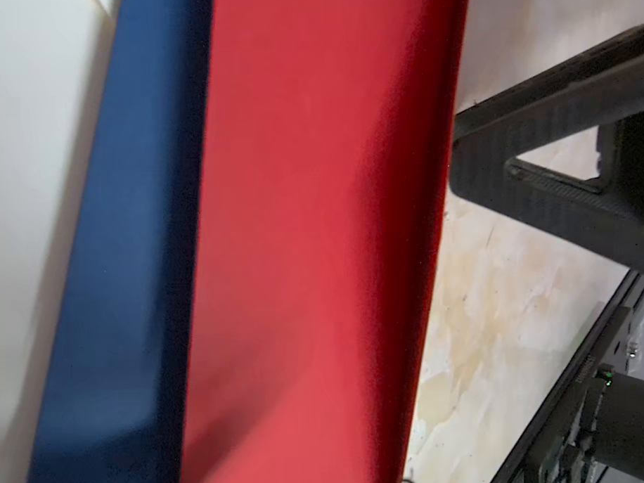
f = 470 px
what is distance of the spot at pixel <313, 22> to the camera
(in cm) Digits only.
11.9
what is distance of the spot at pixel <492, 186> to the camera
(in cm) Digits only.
13.5
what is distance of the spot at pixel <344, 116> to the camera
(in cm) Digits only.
13.1
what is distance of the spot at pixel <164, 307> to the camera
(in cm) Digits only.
10.3
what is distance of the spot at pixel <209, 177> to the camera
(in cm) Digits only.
10.4
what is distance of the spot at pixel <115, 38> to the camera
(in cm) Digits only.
8.8
